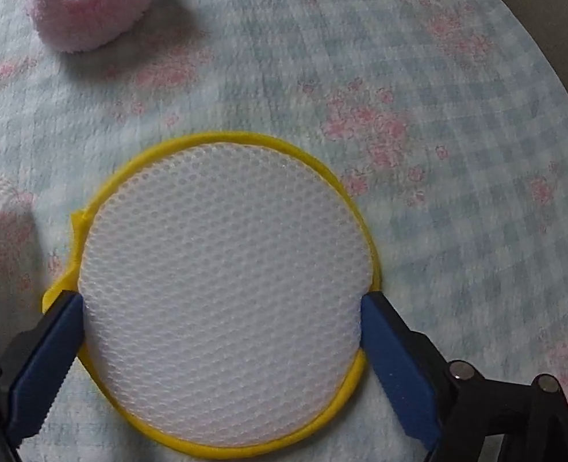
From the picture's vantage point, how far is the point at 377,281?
12.2 centimetres

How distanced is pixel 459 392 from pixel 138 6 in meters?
0.19

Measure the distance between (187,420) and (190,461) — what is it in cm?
2.4

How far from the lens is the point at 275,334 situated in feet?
0.34

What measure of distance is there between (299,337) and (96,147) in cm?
11.0

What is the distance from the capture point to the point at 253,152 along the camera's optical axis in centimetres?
11.9

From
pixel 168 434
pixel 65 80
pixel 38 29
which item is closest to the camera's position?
pixel 168 434

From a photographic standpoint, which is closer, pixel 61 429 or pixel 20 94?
pixel 61 429

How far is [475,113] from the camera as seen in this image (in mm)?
152

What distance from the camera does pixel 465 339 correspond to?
0.12 m

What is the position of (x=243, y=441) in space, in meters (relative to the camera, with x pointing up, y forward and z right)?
(-0.066, 0.095, -0.010)

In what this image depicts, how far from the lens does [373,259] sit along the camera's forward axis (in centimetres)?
12.1

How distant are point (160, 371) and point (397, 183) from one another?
111mm

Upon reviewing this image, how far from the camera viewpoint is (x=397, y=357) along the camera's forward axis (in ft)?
0.28

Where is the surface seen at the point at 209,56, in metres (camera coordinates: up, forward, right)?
(0.080, 0.146, -0.032)

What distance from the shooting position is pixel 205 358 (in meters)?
0.10

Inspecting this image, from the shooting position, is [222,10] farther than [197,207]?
Yes

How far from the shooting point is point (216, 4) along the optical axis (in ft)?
0.51

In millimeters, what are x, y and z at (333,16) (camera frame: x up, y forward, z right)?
(109, 158, 30)

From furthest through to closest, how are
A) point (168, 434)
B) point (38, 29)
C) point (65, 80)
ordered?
point (65, 80) → point (38, 29) → point (168, 434)

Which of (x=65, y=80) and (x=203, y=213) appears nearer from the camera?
(x=203, y=213)

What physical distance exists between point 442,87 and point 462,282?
0.09 m

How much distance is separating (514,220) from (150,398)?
16.4 cm
